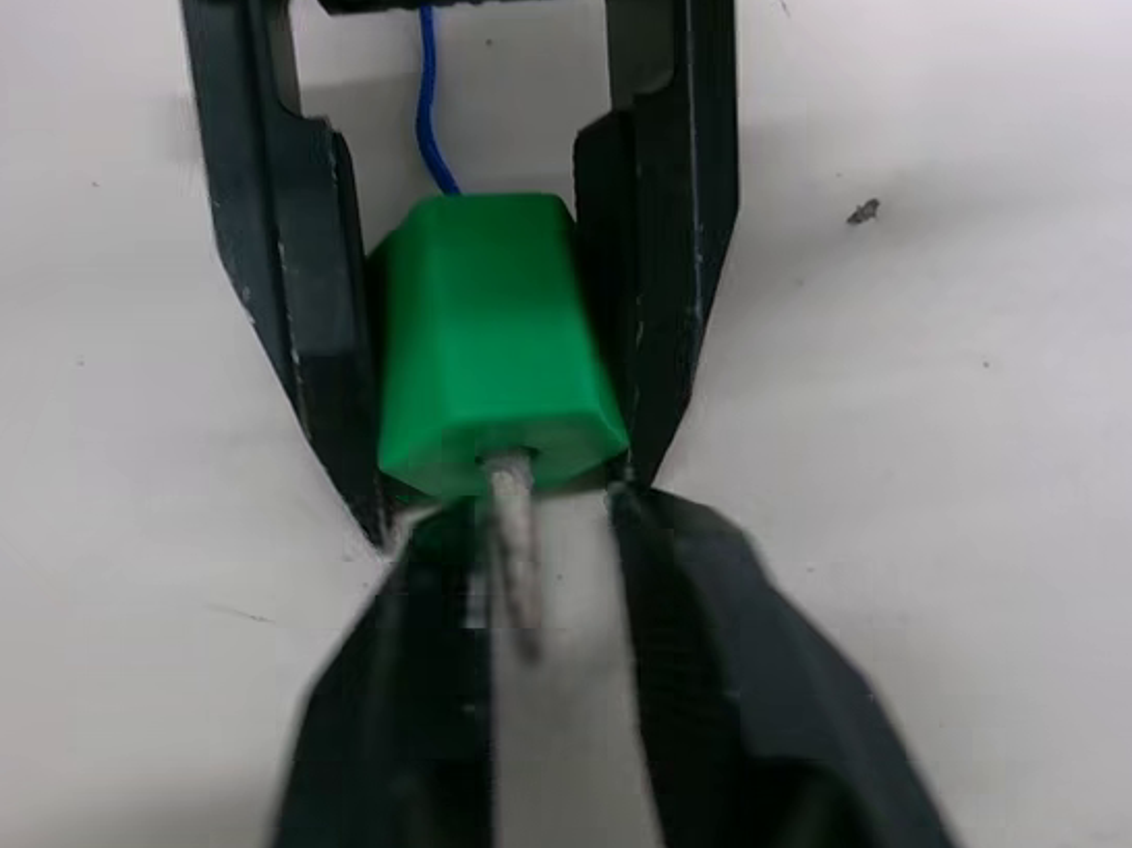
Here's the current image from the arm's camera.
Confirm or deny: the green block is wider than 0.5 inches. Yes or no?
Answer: Yes.
